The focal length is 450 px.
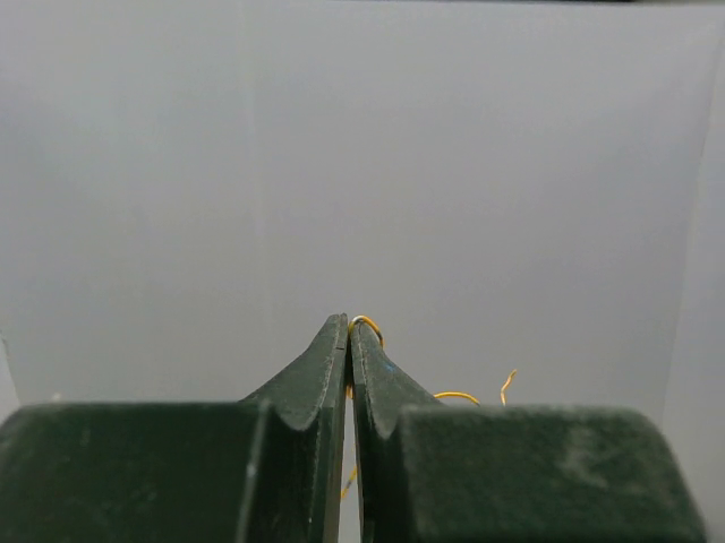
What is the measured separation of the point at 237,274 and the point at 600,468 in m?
0.706

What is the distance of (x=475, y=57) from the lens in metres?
0.694

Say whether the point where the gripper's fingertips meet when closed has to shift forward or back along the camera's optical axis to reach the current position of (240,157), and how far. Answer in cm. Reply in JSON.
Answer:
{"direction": "forward", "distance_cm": 51.9}

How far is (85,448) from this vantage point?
0.104ft

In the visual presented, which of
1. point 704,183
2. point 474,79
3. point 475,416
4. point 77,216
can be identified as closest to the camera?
point 475,416

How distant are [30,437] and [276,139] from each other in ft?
2.242

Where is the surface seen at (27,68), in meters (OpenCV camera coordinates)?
(-0.433, -0.276, 0.583)

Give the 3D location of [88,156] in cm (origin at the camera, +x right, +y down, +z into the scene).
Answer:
(-37.5, -16.9, 62.3)

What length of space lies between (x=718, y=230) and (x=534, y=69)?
0.467 m

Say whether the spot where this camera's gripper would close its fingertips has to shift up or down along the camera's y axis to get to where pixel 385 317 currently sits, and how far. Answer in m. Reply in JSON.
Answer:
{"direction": "down", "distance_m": 0.055}

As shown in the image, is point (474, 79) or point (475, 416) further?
point (474, 79)

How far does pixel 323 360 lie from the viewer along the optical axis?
4.03 inches

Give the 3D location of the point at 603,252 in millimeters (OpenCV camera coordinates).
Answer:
(473, -43, 836)

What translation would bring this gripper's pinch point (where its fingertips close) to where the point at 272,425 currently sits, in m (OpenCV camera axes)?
(-0.005, -0.006, -0.115)

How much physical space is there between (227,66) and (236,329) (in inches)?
15.80

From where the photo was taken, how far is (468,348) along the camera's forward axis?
2.715 feet

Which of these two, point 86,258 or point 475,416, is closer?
point 475,416

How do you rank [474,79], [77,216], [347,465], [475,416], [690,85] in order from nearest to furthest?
[475,416] → [347,465] → [77,216] → [474,79] → [690,85]

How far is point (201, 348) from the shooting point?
2.365 ft

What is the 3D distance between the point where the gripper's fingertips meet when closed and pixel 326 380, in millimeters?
59

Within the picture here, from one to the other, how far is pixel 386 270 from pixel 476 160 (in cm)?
23.8

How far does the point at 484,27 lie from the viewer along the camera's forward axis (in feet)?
2.242

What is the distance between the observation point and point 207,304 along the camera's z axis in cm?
70.8

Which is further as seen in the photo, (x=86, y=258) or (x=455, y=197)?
(x=455, y=197)

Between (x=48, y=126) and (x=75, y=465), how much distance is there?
732 millimetres

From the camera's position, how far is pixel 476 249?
78.4cm

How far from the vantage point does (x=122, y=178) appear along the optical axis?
0.639 meters
